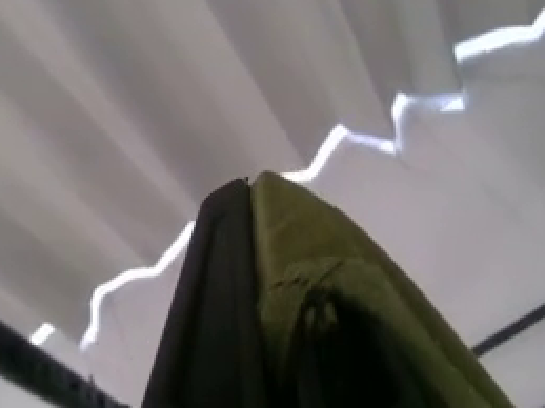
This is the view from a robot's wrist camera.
The 3D distance between pixel (x=379, y=99) and pixel (x=62, y=320) comes to 0.86 meters.
The picture puts pixel (x=512, y=242) at a depth of 1.30 meters.
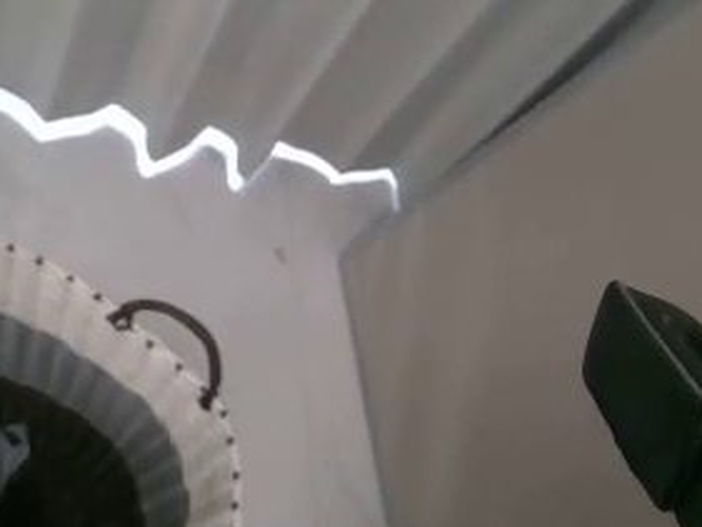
The 3D distance between pixel (x=128, y=363) and pixel (x=408, y=186) comes to 0.98 meters.
The picture puts pixel (x=201, y=300) at a depth of 1.46 meters.
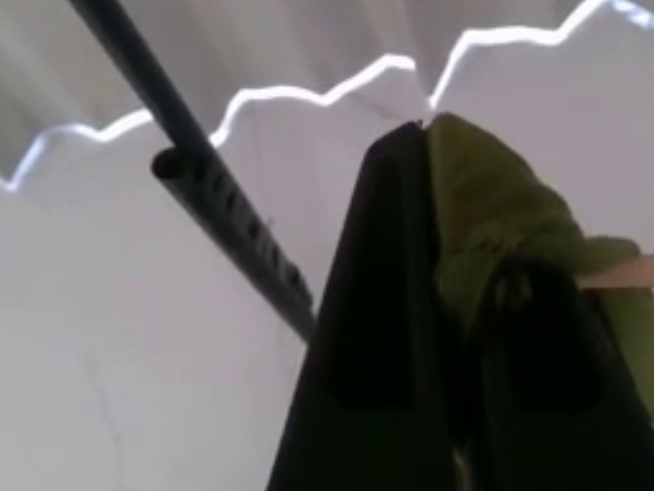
The 3D distance between pixel (x=11, y=49) and pixel (x=309, y=120) comes to 0.50 meters.
The picture puts pixel (x=388, y=80) at a depth of 1.43 meters.
